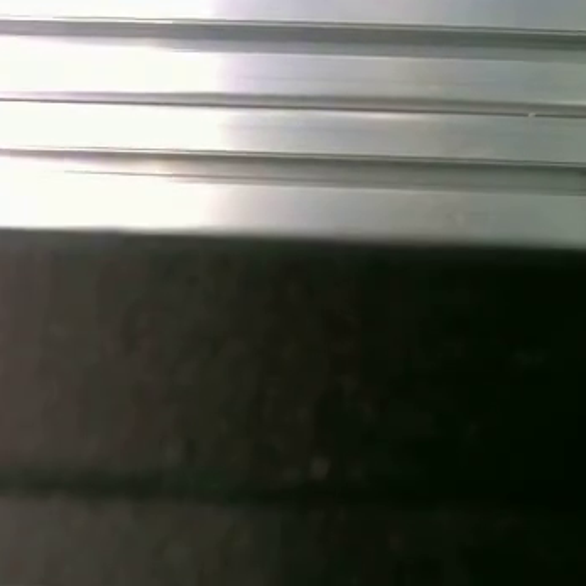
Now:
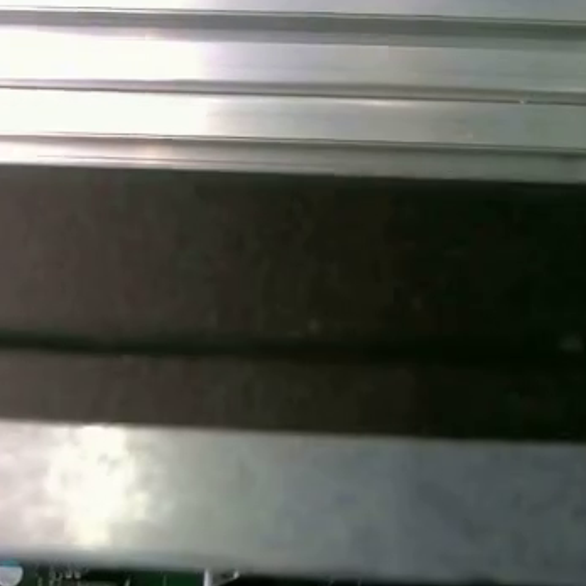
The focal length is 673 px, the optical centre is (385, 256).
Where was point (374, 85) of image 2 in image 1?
[377, 96]
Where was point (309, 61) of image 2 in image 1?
[313, 72]
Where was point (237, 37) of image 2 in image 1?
[239, 48]
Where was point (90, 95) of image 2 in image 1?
[92, 106]
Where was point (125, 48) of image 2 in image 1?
[127, 58]
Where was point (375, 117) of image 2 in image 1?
[379, 128]
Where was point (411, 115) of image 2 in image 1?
[415, 126]
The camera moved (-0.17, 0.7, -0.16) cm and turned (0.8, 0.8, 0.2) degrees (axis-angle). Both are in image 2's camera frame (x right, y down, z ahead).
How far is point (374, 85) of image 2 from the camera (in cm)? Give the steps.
Same point in image 1: (377, 96)
Lens distortion: small
Corrected for the turn = (377, 96) rotated by (-0.8, -0.8, -0.2) degrees = (367, 106)
Parallax in y = 106 − 85 = 21 px
Pixels from centre = 106 − 256 = -150 px
Depth = (focal length × move down − pixels from centre × move ahead) ÷ parallax = (673 × 0.7 − (-150) × (-0.16)) ÷ 21 = (471.1 − 24) ÷ 21 = 447.1 ÷ 21 = 21.3 cm
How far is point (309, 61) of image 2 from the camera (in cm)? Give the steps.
Same point in image 1: (313, 72)
Lens distortion: small
Corrected for the turn = (313, 72) rotated by (-0.8, -0.8, -0.2) degrees = (303, 82)
Parallax in y = 82 − 61 = 21 px
Pixels from centre = 82 − 256 = -174 px
Depth = (focal length × move down − pixels from centre × move ahead) ÷ parallax = (673 × 0.7 − (-174) × (-0.16)) ÷ 21 = (471.1 − 27.84) ÷ 21 = 443.26 ÷ 21 = 21.1 cm
